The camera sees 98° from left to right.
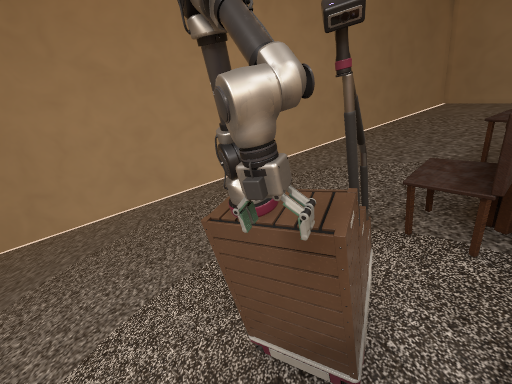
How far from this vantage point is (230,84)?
0.29 metres

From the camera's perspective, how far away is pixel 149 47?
2855 millimetres

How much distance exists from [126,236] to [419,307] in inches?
113.67

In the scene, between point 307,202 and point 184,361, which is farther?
point 184,361

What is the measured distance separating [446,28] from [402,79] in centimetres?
111.2

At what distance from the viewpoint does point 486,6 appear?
3472 millimetres

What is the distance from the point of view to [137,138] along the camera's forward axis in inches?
125.29

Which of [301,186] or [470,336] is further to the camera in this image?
[301,186]

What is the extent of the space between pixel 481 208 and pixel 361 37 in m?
3.52

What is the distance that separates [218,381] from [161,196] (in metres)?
2.94

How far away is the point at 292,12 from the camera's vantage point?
10.418 ft

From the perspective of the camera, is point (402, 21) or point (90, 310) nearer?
point (90, 310)

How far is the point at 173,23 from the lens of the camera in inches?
111.71

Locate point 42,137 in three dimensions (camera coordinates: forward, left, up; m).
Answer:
(2.870, 2.755, 0.703)

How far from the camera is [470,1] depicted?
362.5 centimetres

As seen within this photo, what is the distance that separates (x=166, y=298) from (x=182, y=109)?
2.55 m

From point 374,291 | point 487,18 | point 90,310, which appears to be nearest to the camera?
point 374,291

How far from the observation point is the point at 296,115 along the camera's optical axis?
3.73m

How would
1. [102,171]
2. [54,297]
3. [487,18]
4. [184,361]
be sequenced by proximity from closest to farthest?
[184,361], [54,297], [102,171], [487,18]

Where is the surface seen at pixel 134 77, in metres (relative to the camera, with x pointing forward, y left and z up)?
(2.921, 1.596, 1.504)

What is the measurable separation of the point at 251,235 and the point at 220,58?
0.51 meters

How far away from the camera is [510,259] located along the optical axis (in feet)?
4.25

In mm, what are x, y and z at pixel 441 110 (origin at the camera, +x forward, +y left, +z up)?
(4135, -3449, 1515)
